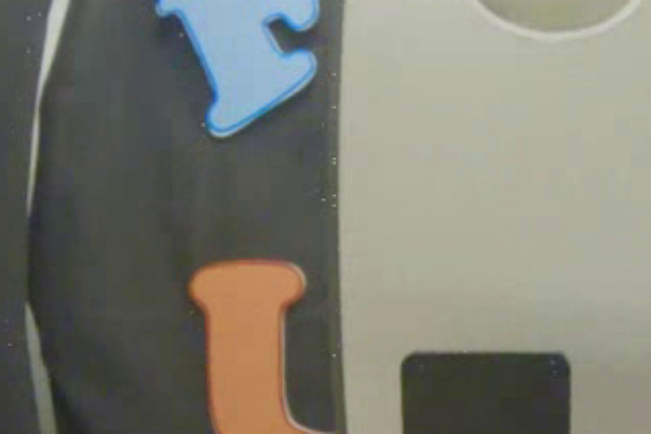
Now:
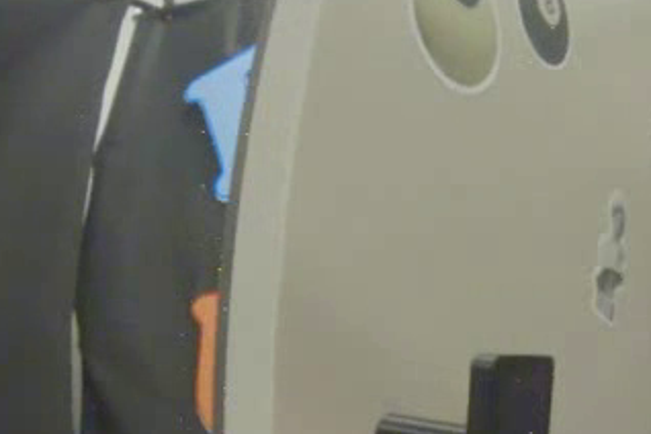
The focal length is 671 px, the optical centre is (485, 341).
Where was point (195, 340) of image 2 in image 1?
[202, 332]
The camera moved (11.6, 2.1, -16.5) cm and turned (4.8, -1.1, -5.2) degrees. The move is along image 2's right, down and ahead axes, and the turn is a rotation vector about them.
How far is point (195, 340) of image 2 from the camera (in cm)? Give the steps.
Same point in image 1: (202, 332)
Lens distortion: too large to triangulate
Depth ≈ 111.3 cm
